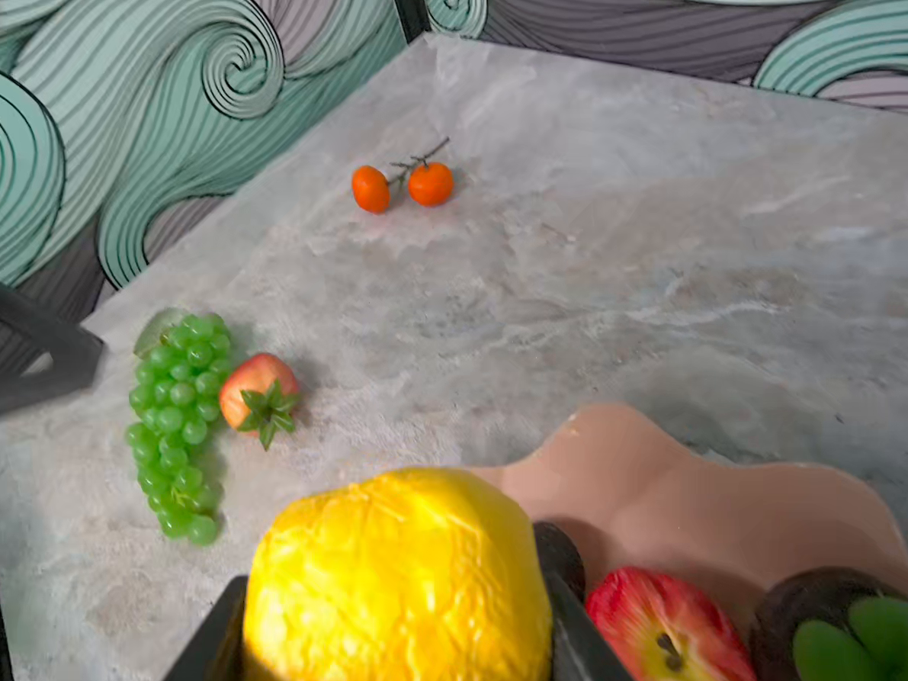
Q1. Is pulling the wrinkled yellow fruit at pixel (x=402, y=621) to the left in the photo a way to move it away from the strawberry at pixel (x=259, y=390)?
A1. no

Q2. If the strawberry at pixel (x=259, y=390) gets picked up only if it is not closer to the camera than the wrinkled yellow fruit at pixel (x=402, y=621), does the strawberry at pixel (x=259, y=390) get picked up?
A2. yes

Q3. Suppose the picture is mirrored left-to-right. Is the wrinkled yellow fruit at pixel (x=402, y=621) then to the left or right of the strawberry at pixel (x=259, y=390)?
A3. left

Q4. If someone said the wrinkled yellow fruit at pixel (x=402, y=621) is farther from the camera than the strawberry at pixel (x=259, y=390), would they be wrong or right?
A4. wrong

